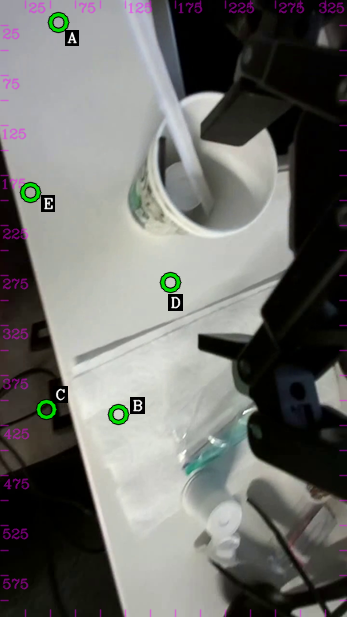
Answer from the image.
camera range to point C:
114.0 cm.
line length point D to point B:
13.6 cm.
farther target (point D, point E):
Point D.
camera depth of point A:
30.0 cm.
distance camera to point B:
33.3 cm.
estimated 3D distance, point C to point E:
98.8 cm.
